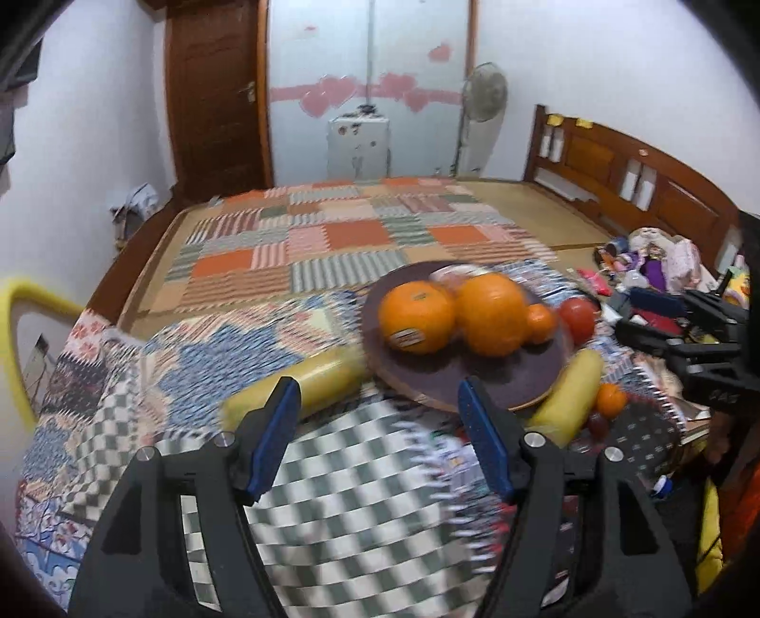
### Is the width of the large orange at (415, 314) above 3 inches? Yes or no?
No

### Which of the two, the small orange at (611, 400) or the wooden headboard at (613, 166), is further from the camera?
The wooden headboard

